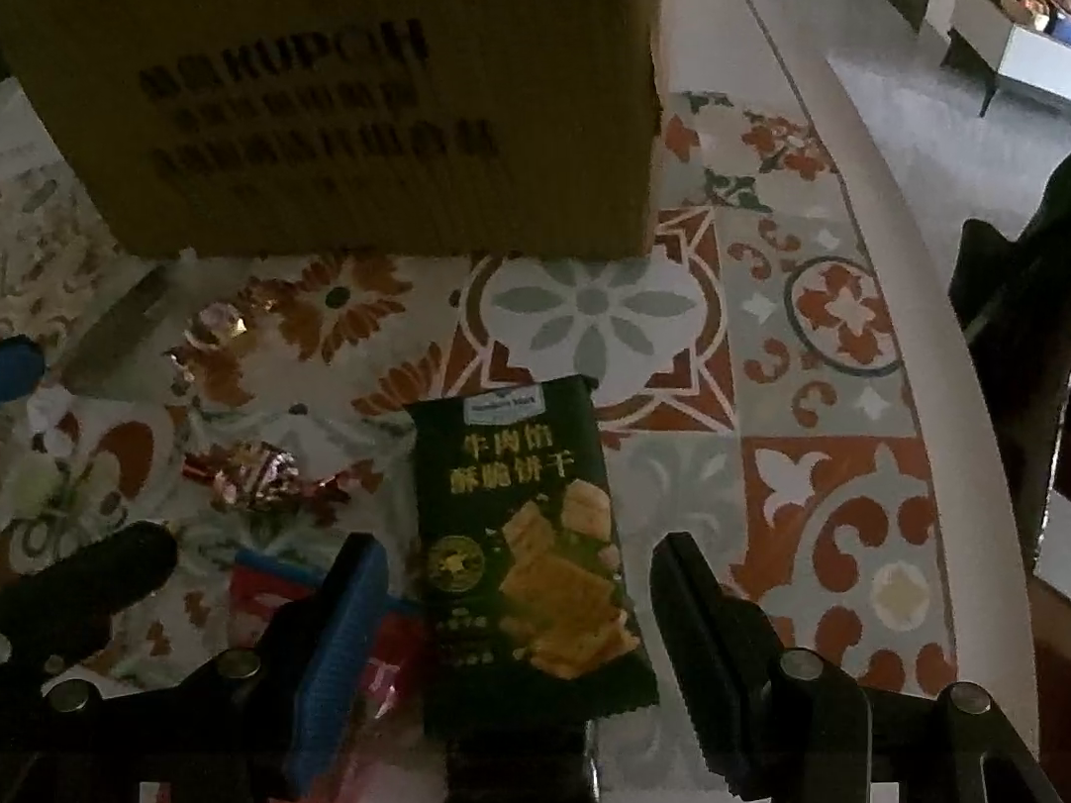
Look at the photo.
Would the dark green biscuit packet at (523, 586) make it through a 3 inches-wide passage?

Yes.

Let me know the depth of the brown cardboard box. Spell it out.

Five inches.

